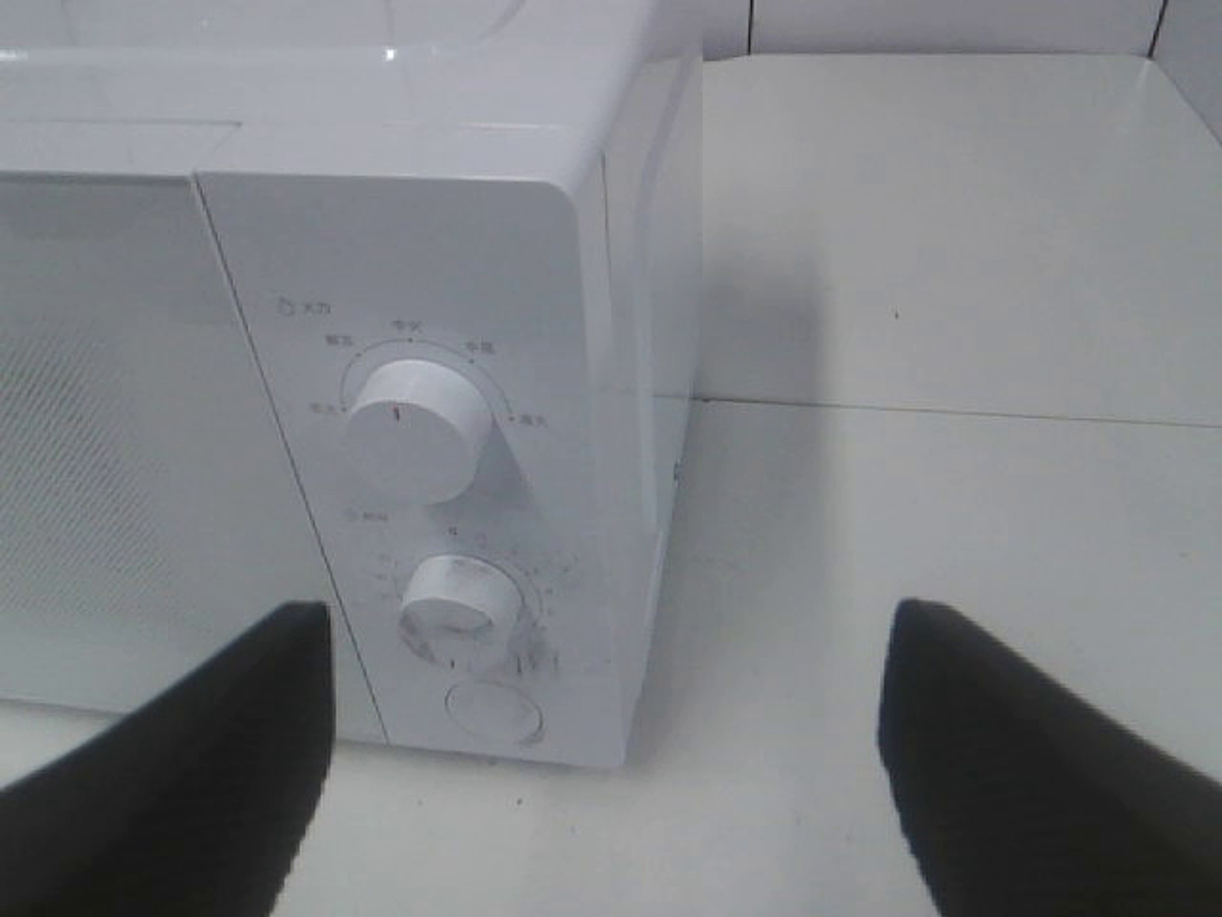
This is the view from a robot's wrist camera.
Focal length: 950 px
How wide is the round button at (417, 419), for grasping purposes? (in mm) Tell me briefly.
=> Measured across, the round button at (417, 419) comes to 35 mm.
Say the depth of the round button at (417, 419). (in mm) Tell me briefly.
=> The round button at (417, 419) is at a depth of 243 mm.
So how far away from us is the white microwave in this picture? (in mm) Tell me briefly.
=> From the lens, the white microwave is about 240 mm away.
